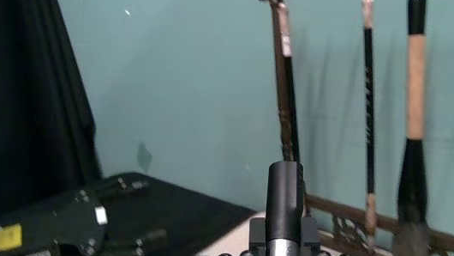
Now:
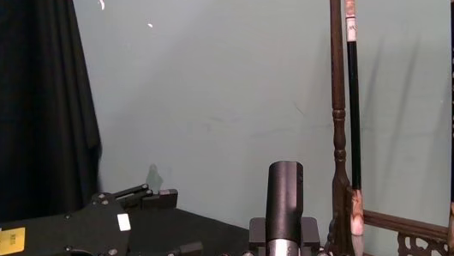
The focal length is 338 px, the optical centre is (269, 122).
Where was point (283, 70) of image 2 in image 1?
[247, 60]
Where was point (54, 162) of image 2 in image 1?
[52, 141]
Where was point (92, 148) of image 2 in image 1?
[86, 127]
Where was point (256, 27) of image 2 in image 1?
[222, 19]
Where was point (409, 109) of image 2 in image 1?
[355, 100]
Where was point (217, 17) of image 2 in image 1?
[186, 8]
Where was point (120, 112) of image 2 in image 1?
[108, 93]
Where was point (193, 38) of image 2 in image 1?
[166, 27]
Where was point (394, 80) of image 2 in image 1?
[343, 74]
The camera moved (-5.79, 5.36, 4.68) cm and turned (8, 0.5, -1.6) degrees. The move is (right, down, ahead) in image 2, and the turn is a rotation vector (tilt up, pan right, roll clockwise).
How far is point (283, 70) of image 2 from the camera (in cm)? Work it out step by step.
Match in image 1: (247, 60)
Lens distortion: small
Corrected for the turn = (247, 60) rotated by (-8, -0.5, 1.6) degrees = (245, 107)
Shift in x = 245 - 283 = -38 px
Pixels from centre = 245 - 269 = -24 px
Depth = (focal length * move right - pixels from centre * move ahead) / shift = (338 * (-5.79) - (-24) * 4.68) / (-38) = (-1957.02 - (-112.32)) / (-38) = -1844.7 / (-38) = 48.5 cm
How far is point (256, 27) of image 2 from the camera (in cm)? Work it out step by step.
Match in image 1: (222, 19)
Lens distortion: small
Corrected for the turn = (222, 19) rotated by (-8, -0.5, 1.6) degrees = (223, 67)
Shift in y = 67 - 27 = 40 px
Pixels from centre = 67 - 122 = -55 px
Depth = (focal length * move down - pixels from centre * move ahead) / shift = (338 * 5.36 - (-55) * 4.68) / 40 = (1811.68 - (-257.4)) / 40 = 2069.08 / 40 = 51.7 cm
